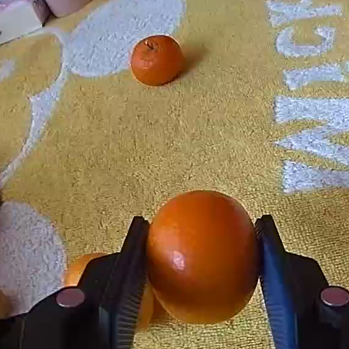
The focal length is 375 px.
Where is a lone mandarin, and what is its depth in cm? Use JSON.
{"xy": [157, 60], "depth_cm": 26.6}
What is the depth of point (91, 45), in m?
0.35
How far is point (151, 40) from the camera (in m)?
0.27
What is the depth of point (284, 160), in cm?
20.2
